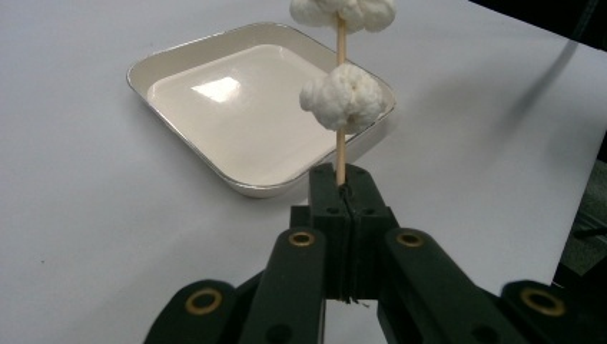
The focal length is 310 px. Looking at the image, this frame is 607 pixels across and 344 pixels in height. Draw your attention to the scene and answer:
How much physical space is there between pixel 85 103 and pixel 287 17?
0.217 metres

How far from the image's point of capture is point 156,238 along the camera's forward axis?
0.154m

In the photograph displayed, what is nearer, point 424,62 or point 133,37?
point 133,37

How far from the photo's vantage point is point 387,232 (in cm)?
7.4

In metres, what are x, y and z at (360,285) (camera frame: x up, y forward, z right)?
(-0.029, 0.080, 0.015)

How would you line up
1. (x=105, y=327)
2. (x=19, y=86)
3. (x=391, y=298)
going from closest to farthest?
(x=391, y=298) < (x=105, y=327) < (x=19, y=86)

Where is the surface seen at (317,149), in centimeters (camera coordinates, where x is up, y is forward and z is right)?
(1.5, 20.6, 0.9)

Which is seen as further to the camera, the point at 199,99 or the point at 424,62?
the point at 424,62

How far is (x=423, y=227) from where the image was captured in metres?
0.179

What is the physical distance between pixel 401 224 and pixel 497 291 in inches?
2.25

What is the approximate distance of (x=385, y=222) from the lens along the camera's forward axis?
8.0 cm

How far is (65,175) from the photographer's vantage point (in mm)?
170

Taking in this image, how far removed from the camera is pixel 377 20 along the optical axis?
112 mm

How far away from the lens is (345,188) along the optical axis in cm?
9.7

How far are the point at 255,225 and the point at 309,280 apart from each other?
0.110 metres

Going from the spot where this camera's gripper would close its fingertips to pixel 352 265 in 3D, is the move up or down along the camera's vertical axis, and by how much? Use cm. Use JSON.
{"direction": "down", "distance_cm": 1.7}

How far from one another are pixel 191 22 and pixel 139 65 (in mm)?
111

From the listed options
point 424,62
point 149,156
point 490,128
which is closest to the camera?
point 149,156

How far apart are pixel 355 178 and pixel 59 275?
0.451 ft

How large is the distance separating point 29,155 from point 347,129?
18.8cm

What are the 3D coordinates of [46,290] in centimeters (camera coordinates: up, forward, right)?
(-5.1, 13.2, -11.1)

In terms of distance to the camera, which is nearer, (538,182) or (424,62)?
(538,182)

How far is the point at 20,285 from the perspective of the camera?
132 millimetres

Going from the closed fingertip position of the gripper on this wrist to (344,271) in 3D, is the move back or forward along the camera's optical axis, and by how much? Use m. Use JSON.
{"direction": "back", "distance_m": 0.031}

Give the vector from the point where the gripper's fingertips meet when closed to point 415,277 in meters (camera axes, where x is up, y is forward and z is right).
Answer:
(-0.013, -0.054, 0.012)

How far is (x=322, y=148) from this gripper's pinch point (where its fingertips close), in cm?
9.7

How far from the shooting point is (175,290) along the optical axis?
140 mm
